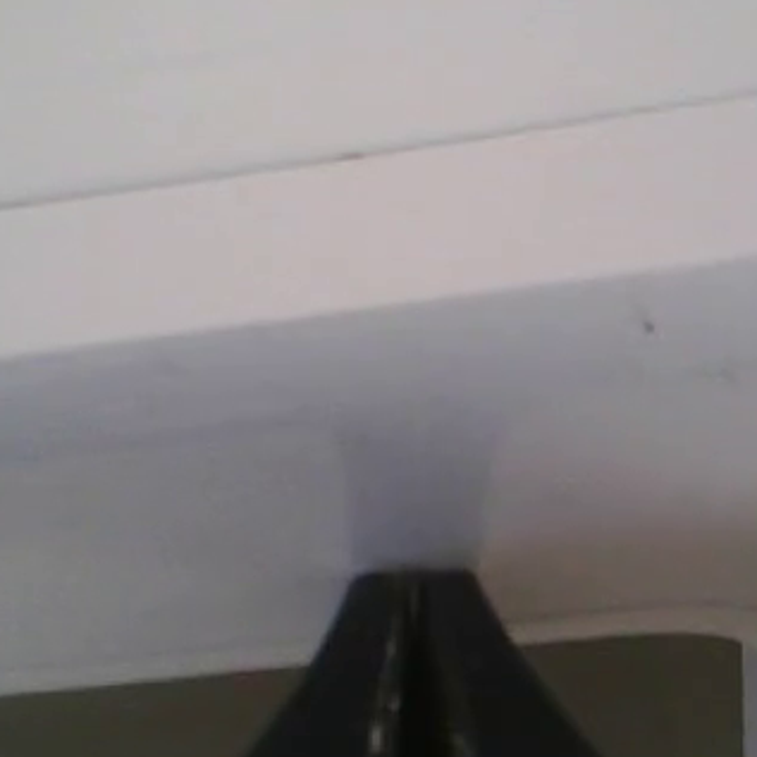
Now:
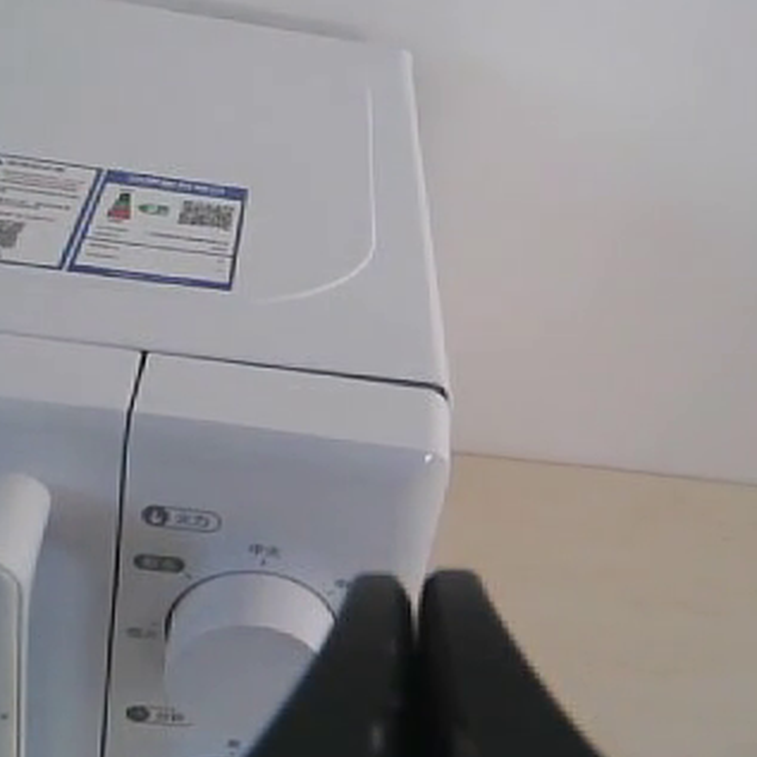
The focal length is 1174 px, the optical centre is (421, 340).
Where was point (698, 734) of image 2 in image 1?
out of view
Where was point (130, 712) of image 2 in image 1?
out of view
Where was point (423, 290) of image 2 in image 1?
out of view
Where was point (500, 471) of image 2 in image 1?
out of view
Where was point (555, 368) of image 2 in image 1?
out of view
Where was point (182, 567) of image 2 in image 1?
out of view
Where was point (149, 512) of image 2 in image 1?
out of view
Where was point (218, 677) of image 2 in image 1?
out of view
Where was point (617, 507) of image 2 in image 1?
out of view
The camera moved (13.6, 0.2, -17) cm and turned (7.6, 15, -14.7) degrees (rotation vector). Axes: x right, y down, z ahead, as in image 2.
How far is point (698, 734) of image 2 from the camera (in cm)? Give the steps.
Same point in image 1: out of view, so can't triangulate
Estimated depth ~ 56.6 cm
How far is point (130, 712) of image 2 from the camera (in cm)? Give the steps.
Same point in image 1: out of view, so can't triangulate
Estimated depth ~ 33.3 cm
